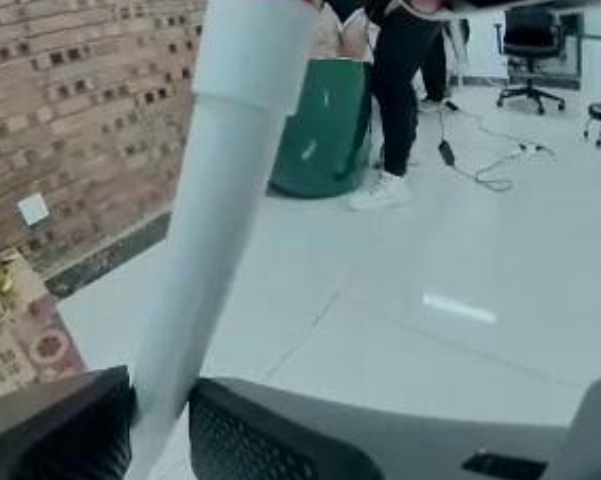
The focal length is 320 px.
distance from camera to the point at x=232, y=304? It's about 100.9 cm away.
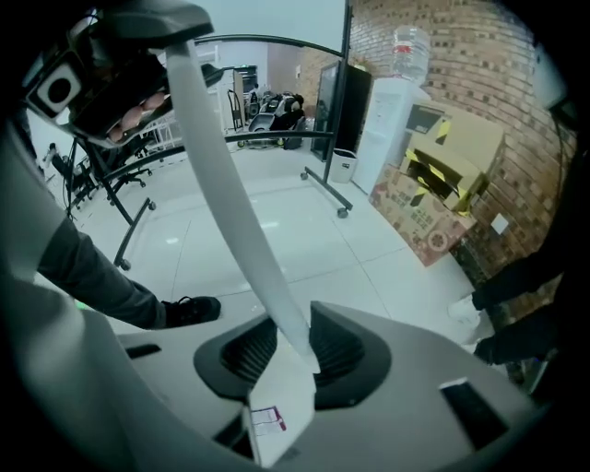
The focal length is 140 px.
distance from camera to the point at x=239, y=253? It's about 6.7 cm away.
